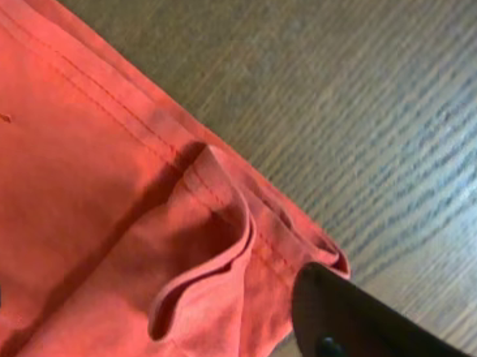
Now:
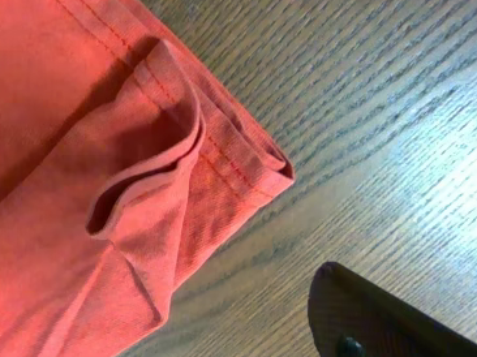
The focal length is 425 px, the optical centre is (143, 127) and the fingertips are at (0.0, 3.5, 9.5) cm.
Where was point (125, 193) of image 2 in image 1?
[183, 295]
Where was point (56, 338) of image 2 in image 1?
out of view
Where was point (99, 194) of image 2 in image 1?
[159, 300]
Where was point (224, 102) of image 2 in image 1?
[272, 198]
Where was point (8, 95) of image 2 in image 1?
[68, 201]
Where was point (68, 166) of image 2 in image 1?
[126, 266]
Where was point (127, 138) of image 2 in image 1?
[180, 239]
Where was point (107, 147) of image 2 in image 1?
[162, 248]
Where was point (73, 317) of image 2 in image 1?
out of view
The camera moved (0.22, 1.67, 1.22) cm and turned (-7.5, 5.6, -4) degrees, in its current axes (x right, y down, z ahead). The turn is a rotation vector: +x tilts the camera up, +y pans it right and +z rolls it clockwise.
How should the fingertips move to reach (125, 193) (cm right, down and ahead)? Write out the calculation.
Same point in image 1: (183, 295)
Lens distortion: small
With the camera's turn undone = (183, 295) rotated by (7.5, -5.6, 4) degrees = (131, 234)
Shift in y = 234 - 193 = 41 px
Pixels from centre = 234 - 127 = 107 px
Depth = (focal length · move down - pixels from centre · move ahead) / shift = (425 · 1.67 - 107 · 1.22) / 41 = (709.75 - 130.54) / 41 = 579.21 / 41 = 14.1 cm
Right of the camera = (x - centre x) · depth / focal length = (125 - 143) · 14.1 / 425 = -0.6 cm
Down from the camera = (y - centre y) · depth / focal length = (193 - 127) · 14.1 / 425 = 2.2 cm
Offset = (right, down, depth) - fingertips = (-0.6, 2.2, 14.1) - (0.0, 3.5, 9.5) = (-0.6, -1.3, 4.6) cm
Between the fingers? no
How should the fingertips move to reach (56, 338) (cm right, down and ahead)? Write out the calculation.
Same point in image 1: out of view, so can't triangulate
Estimated depth ≈ 16.7 cm
Right of the camera = (x - centre x) · depth / focal length = (56 - 143) · 16.7 / 425 = -3.4 cm
Down from the camera = (y - centre y) · depth / focal length = (338 - 127) · 16.7 / 425 = 8.3 cm
Offset = (right, down, depth) - fingertips = (-3.4, 8.3, 16.7) - (0.0, 3.5, 9.5) = (-3.4, 4.8, 7.2) cm
Between the fingers? no
